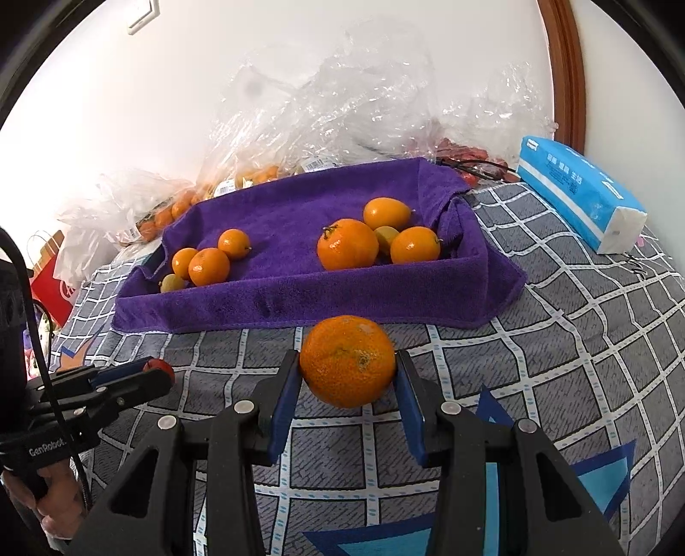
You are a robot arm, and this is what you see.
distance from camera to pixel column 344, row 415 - 12.6 cm.
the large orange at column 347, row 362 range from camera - 10.0 cm.
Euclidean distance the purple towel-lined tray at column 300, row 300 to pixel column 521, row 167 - 29.7 cm.
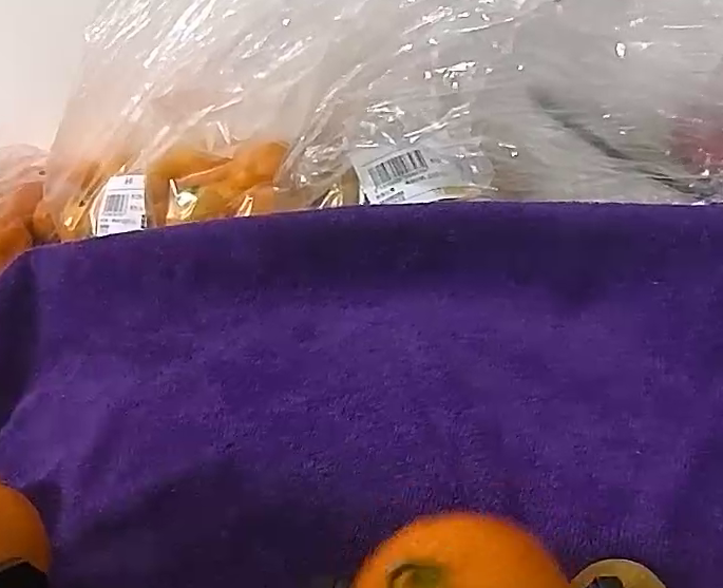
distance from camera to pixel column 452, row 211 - 23.0 cm.
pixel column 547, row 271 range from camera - 22.0 cm.
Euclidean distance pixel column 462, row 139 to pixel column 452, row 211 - 3.8 cm.
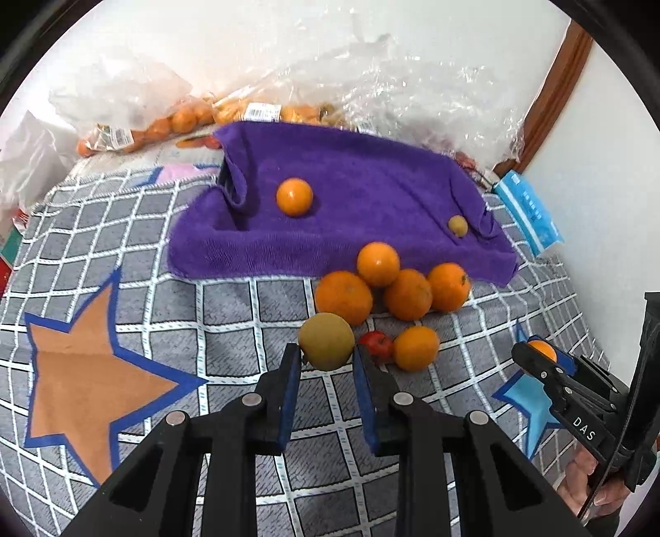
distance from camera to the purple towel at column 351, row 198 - 26.2 cm.
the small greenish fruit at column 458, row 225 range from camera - 26.4 cm.
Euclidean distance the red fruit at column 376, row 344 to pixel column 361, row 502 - 10.9 cm.
